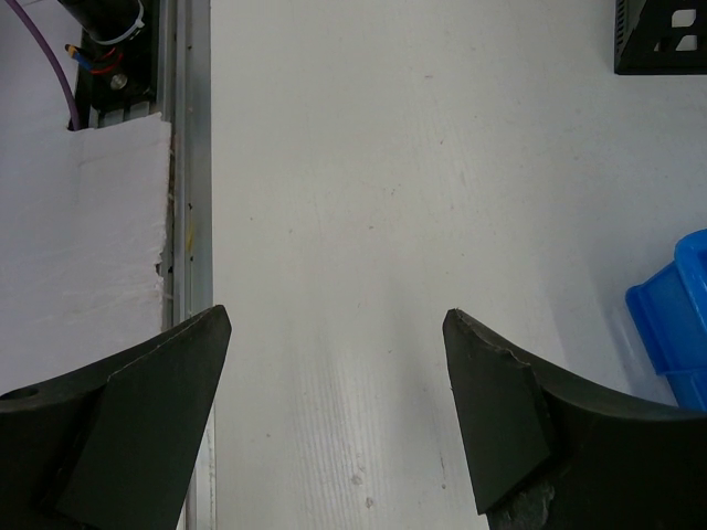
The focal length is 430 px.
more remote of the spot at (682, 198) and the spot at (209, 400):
the spot at (682, 198)
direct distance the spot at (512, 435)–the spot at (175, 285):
33.6 cm
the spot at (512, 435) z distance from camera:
8.8 cm
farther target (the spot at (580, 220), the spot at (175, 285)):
the spot at (175, 285)
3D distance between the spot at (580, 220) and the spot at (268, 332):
23.7 cm
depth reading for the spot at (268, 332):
32.3 cm
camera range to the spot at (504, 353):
10.2 cm
